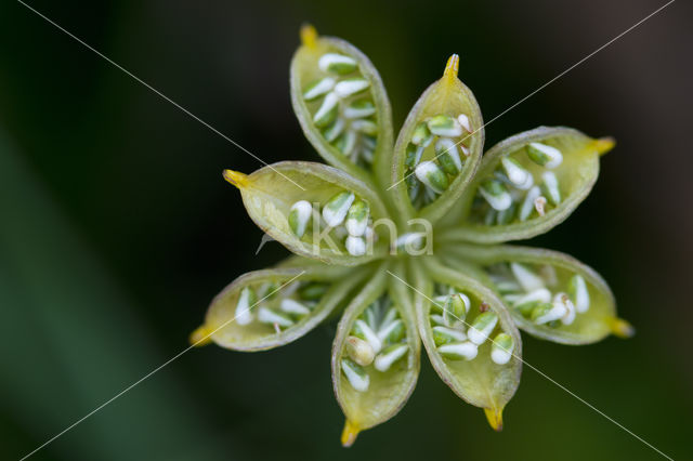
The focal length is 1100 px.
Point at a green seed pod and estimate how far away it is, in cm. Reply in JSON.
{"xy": [545, 298], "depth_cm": 6.3}
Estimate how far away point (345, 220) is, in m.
0.061
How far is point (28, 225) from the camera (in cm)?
7.1
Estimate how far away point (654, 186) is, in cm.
7.1
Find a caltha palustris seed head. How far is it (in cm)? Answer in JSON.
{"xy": [412, 240], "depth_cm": 6.3}
